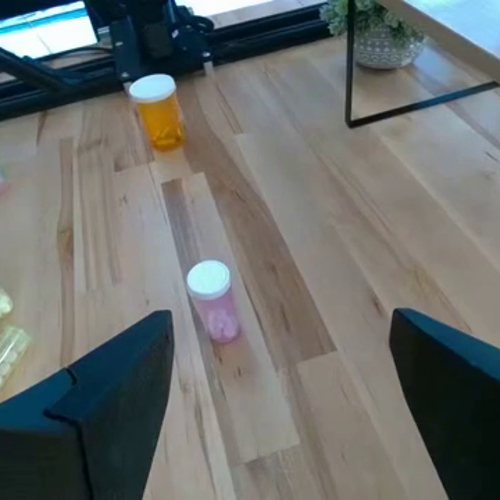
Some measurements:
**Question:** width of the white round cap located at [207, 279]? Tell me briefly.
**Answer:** Around 27 mm across.

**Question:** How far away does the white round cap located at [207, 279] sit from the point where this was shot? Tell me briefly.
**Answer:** It's roughly 275 mm from the lens.

